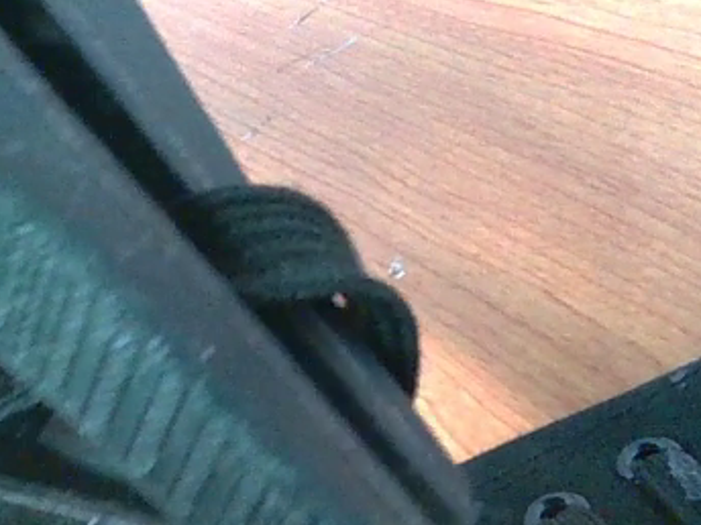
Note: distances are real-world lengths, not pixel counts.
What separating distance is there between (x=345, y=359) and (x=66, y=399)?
0.022 m

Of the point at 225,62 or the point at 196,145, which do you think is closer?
the point at 196,145

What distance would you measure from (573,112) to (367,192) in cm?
6.1

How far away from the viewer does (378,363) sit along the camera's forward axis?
6.7 cm

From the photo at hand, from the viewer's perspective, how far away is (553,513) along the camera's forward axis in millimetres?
124

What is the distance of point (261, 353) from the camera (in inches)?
2.01

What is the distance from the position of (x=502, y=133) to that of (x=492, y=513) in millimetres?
132

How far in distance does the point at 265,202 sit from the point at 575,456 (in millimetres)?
89

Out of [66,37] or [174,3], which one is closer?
[66,37]

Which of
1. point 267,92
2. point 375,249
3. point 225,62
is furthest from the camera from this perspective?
point 225,62

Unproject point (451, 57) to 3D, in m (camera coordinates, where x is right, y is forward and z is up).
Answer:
(0.031, 0.260, 0.064)

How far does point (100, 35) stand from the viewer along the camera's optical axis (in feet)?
0.208

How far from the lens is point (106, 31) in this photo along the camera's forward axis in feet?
0.212

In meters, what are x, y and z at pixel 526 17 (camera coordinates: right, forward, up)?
(0.053, 0.256, 0.074)

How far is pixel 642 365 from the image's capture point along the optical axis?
0.581 ft

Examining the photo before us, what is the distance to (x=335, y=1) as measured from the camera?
0.307 meters

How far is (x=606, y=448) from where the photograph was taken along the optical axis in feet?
0.423

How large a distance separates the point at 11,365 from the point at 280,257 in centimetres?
2.1

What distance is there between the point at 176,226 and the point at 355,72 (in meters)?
0.229

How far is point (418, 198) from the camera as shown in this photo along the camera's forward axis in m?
0.232

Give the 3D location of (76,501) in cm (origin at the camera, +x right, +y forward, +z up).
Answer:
(-2.1, 5.7, -1.8)

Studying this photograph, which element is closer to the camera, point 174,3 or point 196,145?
point 196,145

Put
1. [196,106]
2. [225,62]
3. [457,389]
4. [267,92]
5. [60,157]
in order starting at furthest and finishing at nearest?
[225,62] > [267,92] > [457,389] > [196,106] > [60,157]
